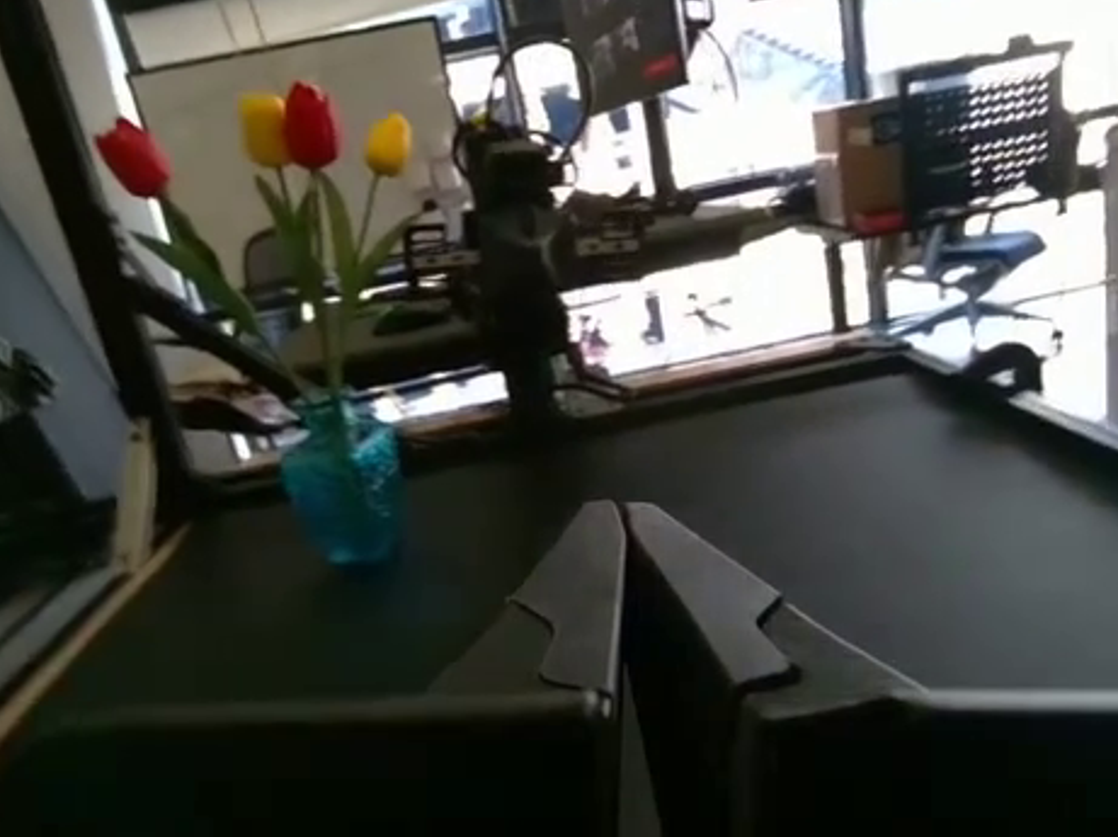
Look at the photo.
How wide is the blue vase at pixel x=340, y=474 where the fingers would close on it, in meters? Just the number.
0.087
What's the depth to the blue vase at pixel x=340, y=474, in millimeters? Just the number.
570
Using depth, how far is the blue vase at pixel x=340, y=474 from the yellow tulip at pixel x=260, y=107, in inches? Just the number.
9.9
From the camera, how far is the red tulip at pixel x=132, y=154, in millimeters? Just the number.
482
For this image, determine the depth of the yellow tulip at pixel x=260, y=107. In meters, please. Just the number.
0.468
